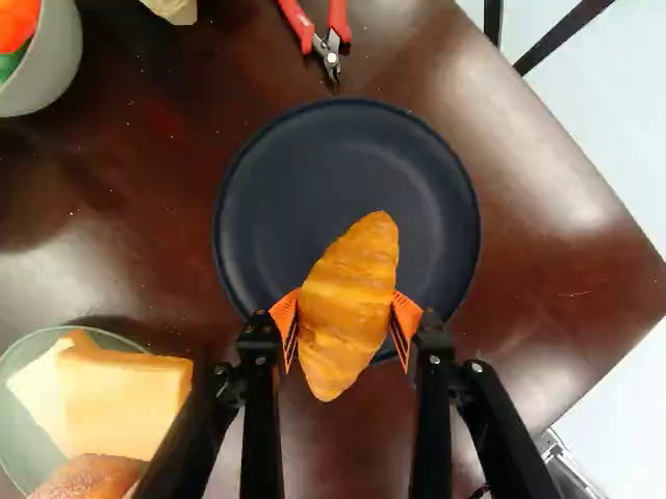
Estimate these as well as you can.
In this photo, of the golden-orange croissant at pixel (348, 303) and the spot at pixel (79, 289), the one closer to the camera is the golden-orange croissant at pixel (348, 303).
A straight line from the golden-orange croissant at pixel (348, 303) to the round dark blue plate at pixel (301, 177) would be 14.6 cm long.
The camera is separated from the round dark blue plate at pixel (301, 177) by 24.1 cm.
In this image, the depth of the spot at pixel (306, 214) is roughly 24.6 cm.
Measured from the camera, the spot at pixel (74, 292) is 25.7 cm away.
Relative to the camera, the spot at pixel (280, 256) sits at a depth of 24.9 cm.
